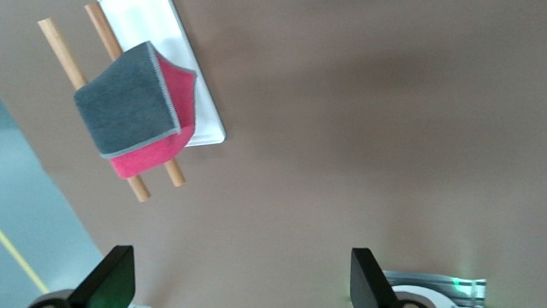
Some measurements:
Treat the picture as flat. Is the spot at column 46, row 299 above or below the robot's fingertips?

below

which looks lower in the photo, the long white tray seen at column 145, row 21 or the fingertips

the fingertips

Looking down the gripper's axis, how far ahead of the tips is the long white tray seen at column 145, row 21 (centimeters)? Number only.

32.8

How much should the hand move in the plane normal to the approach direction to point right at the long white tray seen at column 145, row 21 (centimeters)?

left by 15.0, up by 15.6

